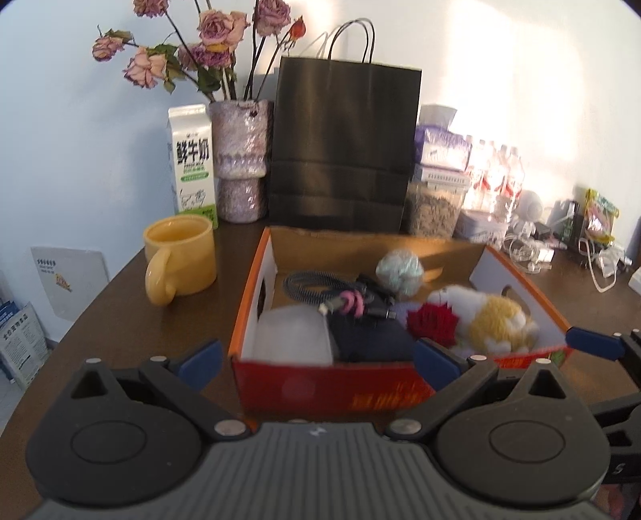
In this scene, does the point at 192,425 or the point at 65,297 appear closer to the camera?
the point at 192,425

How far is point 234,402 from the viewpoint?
9.19 inches

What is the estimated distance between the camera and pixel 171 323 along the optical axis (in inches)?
12.33

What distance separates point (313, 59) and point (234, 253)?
1.212ft

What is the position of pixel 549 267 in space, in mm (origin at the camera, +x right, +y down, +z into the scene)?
(509, 1, 517)

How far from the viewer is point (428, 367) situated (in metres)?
0.117

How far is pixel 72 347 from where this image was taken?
0.251 metres

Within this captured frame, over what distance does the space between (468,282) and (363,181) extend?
25.9cm

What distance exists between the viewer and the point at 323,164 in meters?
0.521

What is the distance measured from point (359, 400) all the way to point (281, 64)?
0.520 metres

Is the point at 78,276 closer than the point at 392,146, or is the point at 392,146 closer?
the point at 392,146

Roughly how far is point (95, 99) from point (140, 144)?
0.214 meters

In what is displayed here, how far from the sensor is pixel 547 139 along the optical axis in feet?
1.813

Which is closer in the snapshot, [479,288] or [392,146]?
[479,288]

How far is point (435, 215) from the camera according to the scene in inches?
21.56

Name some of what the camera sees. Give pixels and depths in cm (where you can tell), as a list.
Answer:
- yellow mug (182, 258): 33.2 cm
- milk carton (192, 164): 46.3 cm
- coiled cable (317, 286)
- white-and-yellow plush toy (489, 316): 25.2 cm
- pale green crinkly ball (401, 270): 35.6 cm
- open red-and-orange cardboard box (333, 384): 20.0 cm

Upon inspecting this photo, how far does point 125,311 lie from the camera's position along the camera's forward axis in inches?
12.53

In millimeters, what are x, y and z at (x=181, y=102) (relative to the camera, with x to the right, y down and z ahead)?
(-311, -375, 551)
